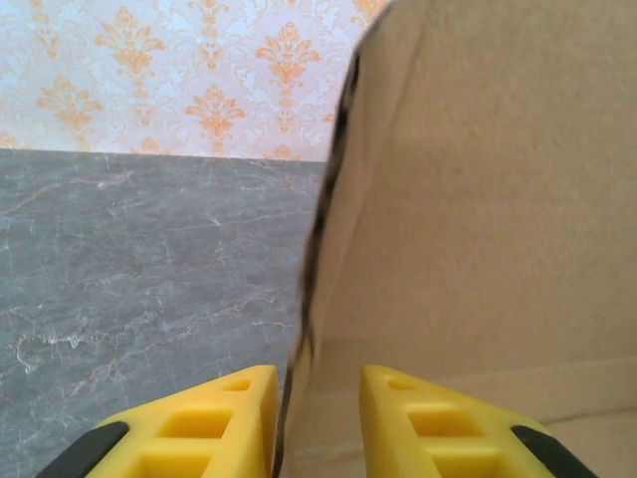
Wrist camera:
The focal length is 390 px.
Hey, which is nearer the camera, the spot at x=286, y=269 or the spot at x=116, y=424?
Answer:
Closer: the spot at x=116, y=424
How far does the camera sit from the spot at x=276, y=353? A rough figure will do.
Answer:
25 cm, roughly.
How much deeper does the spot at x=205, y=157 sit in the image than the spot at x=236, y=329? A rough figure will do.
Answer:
Around 14 cm, I think.
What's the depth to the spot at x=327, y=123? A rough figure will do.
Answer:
The depth is 42 cm.
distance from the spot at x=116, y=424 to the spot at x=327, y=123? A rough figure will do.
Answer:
My estimate is 39 cm.
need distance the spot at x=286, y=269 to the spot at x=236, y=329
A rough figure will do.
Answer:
6 cm or so.
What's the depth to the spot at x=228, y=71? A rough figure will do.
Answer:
I'd estimate 37 cm.
